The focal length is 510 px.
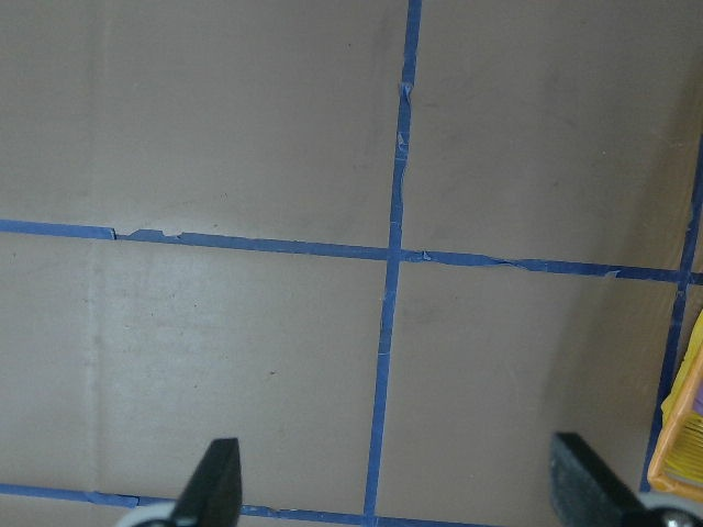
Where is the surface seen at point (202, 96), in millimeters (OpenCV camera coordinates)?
(-122, -129, 398)

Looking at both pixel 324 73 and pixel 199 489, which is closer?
pixel 199 489

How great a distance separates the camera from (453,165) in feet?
1.32

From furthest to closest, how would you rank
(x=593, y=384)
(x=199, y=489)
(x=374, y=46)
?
(x=593, y=384)
(x=374, y=46)
(x=199, y=489)

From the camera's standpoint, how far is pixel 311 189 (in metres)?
0.41

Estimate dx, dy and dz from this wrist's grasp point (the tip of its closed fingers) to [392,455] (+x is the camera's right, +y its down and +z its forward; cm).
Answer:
(1.9, 10.9, 27.9)

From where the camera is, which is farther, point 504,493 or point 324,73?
point 504,493

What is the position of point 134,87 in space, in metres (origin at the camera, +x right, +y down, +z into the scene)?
(-0.176, -0.136, 0.399)

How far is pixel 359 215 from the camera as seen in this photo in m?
0.41

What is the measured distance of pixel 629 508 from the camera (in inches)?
4.30

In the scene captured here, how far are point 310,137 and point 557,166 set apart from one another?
0.645 ft

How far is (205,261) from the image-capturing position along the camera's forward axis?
418 millimetres

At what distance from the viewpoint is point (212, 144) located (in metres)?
0.40

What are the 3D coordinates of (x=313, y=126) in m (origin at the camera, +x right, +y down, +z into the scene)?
(-0.035, -0.105, 0.400)

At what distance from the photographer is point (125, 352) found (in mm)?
430

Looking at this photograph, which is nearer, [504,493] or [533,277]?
[533,277]

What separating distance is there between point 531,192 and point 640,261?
0.11 metres

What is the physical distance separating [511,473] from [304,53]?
390mm

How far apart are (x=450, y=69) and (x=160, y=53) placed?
0.740ft

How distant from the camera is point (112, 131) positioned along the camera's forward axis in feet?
1.32

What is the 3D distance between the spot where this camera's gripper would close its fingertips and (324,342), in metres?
0.27

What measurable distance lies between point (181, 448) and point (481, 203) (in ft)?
1.08

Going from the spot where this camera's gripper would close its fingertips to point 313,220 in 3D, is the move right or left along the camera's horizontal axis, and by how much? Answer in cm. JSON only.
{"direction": "left", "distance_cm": 4.7}

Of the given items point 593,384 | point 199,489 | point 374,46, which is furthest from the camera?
point 593,384

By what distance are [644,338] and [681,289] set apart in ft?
0.16

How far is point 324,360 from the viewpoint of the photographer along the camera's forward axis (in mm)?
428

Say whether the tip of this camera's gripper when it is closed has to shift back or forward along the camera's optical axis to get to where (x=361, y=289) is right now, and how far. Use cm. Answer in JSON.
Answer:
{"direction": "forward", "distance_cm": 25.9}
